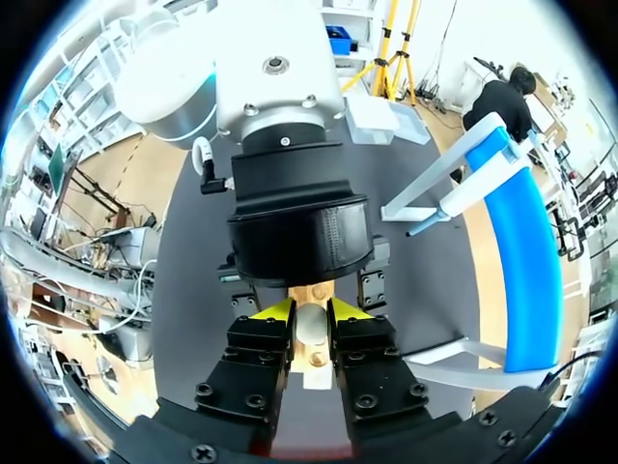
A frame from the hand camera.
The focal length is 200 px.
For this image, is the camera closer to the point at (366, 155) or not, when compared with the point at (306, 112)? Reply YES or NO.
NO

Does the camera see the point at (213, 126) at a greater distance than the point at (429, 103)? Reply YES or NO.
NO

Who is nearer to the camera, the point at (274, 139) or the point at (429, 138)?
The point at (274, 139) is closest.

